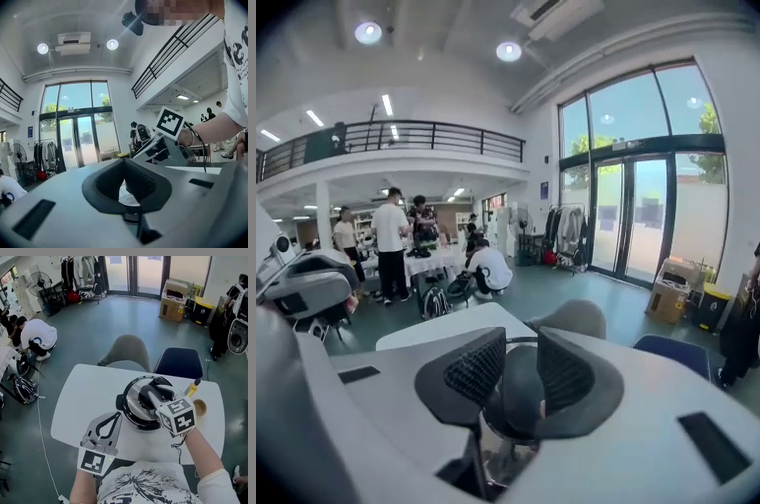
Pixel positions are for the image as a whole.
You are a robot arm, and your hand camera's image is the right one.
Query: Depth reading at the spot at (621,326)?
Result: about 5.4 ft
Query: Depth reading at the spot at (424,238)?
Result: about 9.2 ft
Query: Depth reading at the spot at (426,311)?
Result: about 6.0 ft
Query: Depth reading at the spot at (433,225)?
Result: about 9.6 ft
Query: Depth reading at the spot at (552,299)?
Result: about 8.5 ft
